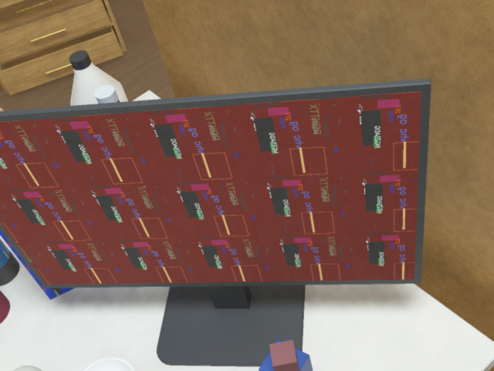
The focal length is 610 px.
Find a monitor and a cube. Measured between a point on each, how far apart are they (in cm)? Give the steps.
Monitor: pixel (222, 204), depth ≈ 74.1 cm
Cube: pixel (284, 356), depth ≈ 68.4 cm
Difference across the image ≈ 18.2 cm
Depth difference = 74.1 - 68.4 = 5.7 cm
Total distance = √(difference across the image² + depth difference²) = √(18.2² + 5.7²) = 19.1 cm
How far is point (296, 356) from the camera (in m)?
0.706
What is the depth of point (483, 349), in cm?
84.0
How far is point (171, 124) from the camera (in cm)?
65.0
